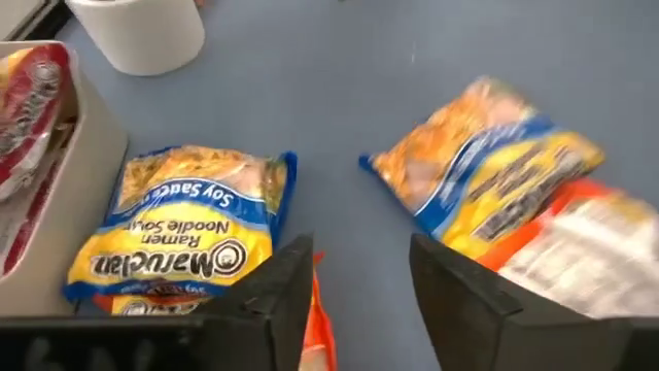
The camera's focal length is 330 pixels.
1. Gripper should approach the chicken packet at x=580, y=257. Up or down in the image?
down
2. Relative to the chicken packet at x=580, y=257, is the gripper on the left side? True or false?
true
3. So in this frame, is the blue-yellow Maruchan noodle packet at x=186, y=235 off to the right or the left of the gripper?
left
